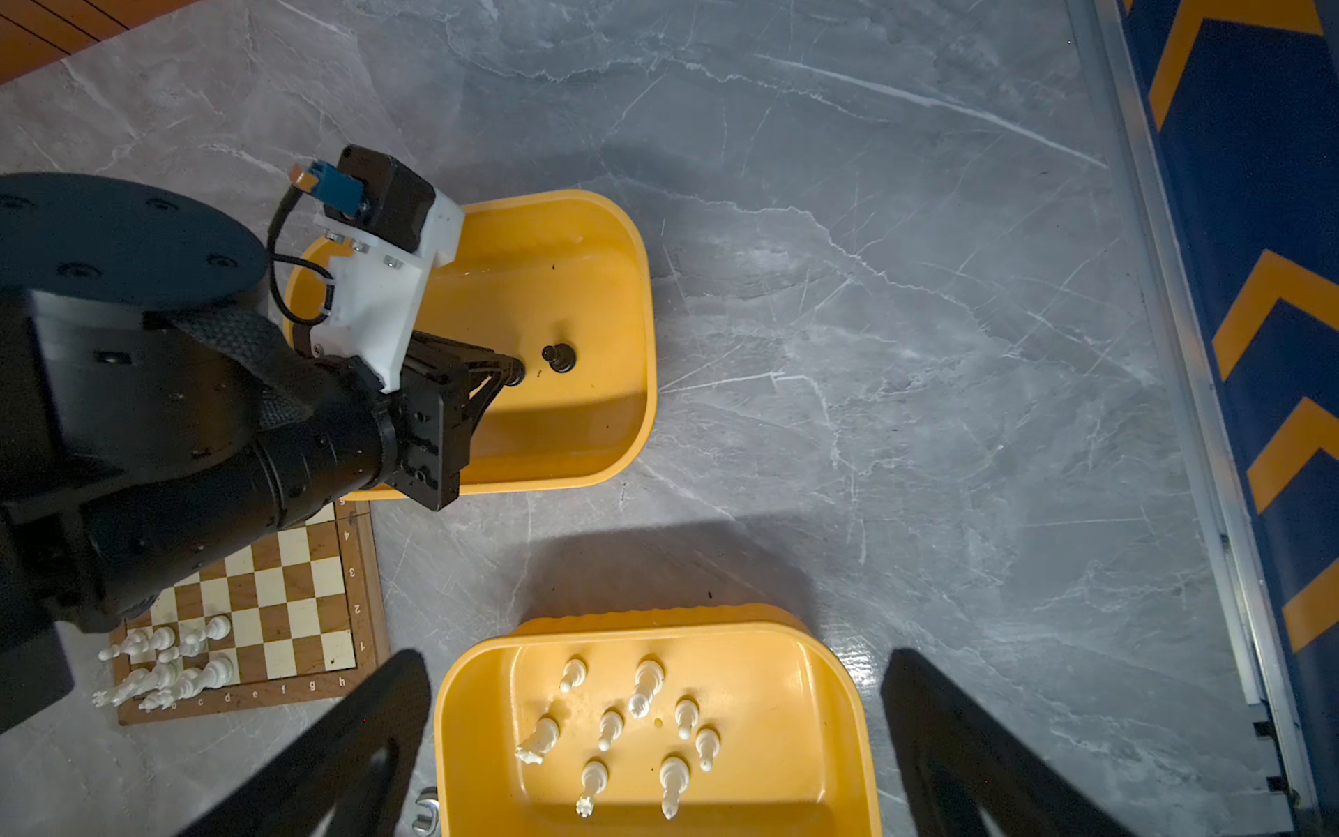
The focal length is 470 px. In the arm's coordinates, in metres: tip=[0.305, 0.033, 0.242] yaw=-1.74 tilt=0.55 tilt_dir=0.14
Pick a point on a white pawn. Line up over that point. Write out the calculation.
White pawn: pixel (537, 745)
Spot straight below the gripper: (712, 504)
Gap right in the image: about -0.115 m
Gap up in the image: about -0.148 m
Image right, in the arm's axes = (cos(yaw), sin(yaw)) = (cos(-1.74), sin(-1.74)) = (-0.168, -0.986)
Image up, in the arm's axes = (-sin(yaw), cos(yaw)) = (0.986, -0.168)
Move = gap right * image right + gap up * image up = -0.115 * (-0.168, -0.986) + (-0.148) * (0.986, -0.168) = (-0.127, 0.138) m
Goal = tip + move = (0.305, 0.033) + (-0.127, 0.138) = (0.178, 0.171) m
Length of the move = sqrt((-0.127)^2 + 0.138^2) = 0.188 m
Lined up to begin with (within 0.02 m)? 0.188 >= 0.02, so no
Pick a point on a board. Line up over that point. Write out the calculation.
Board: pixel (295, 591)
Spot straight below the gripper: (712, 504)
Gap right in the image: about -0.311 m
Gap up in the image: about -0.065 m
Image right, in the arm's axes = (cos(yaw), sin(yaw)) = (cos(-1.74), sin(-1.74)) = (-0.168, -0.986)
Image up, in the arm's axes = (-sin(yaw), cos(yaw)) = (0.986, -0.168)
Move = gap right * image right + gap up * image up = -0.311 * (-0.168, -0.986) + (-0.065) * (0.986, -0.168) = (-0.012, 0.318) m
Goal = tip + move = (0.305, 0.033) + (-0.012, 0.318) = (0.293, 0.351) m
Length of the move = sqrt((-0.012)^2 + 0.318^2) = 0.318 m
Lined up to begin with (within 0.02 m)? 0.318 >= 0.02, so no
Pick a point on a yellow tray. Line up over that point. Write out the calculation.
Yellow tray: pixel (769, 684)
Spot straight below the gripper: (712, 504)
Gap right in the image: about 0.037 m
Gap up in the image: about -0.108 m
Image right, in the arm's axes = (cos(yaw), sin(yaw)) = (cos(-1.74), sin(-1.74)) = (-0.168, -0.986)
Image up, in the arm's axes = (-sin(yaw), cos(yaw)) = (0.986, -0.168)
Move = gap right * image right + gap up * image up = 0.037 * (-0.168, -0.986) + (-0.108) * (0.986, -0.168) = (-0.113, -0.018) m
Goal = tip + move = (0.305, 0.033) + (-0.113, -0.018) = (0.192, 0.015) m
Length of the move = sqrt((-0.113)^2 + (-0.018)^2) = 0.114 m
Lined up to begin with (within 0.02 m)? 0.114 >= 0.02, so no
